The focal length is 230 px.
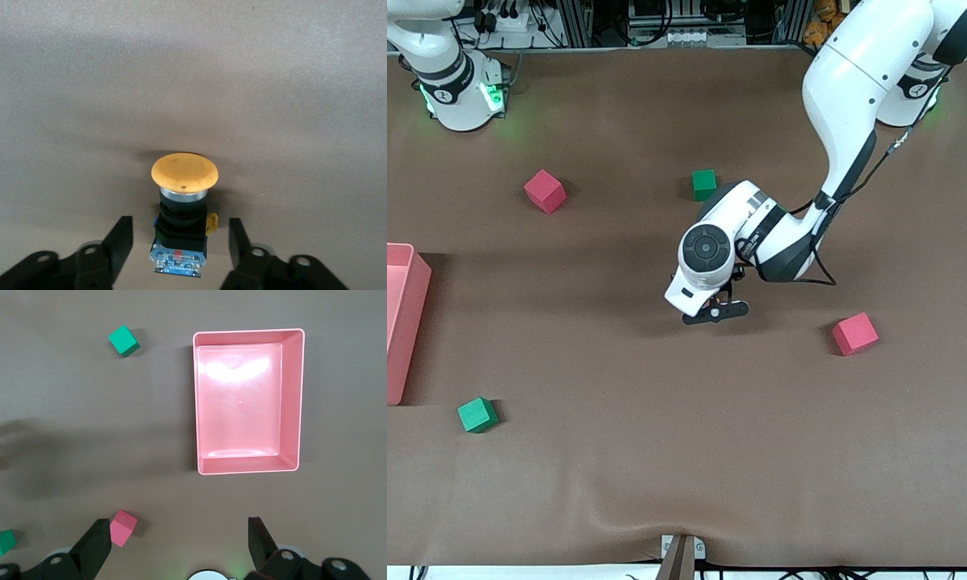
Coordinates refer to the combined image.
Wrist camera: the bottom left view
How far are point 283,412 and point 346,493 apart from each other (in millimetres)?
316

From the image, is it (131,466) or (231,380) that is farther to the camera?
(131,466)

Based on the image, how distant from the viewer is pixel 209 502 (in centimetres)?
67.8

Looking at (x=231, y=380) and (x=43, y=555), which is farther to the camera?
(x=43, y=555)

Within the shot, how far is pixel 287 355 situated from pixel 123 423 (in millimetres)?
454

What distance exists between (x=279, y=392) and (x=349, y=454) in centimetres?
26.9

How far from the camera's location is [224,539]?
2.304ft

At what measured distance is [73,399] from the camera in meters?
0.61

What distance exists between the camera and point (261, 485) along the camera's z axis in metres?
0.67

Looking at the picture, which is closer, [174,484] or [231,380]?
[231,380]

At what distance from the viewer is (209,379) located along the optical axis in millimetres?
608

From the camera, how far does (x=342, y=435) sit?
2.101 feet

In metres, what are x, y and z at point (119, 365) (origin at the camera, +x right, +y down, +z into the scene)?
(-0.194, -0.180, 0.599)

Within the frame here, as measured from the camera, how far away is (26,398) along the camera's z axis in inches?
24.11

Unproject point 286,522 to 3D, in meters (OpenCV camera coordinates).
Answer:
(0.272, 0.259, 0.693)

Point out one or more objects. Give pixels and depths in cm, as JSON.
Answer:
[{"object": "pink bin", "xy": [292, 404], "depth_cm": 56.5}]

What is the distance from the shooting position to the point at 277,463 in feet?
1.97

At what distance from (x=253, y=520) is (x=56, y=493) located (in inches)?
27.06
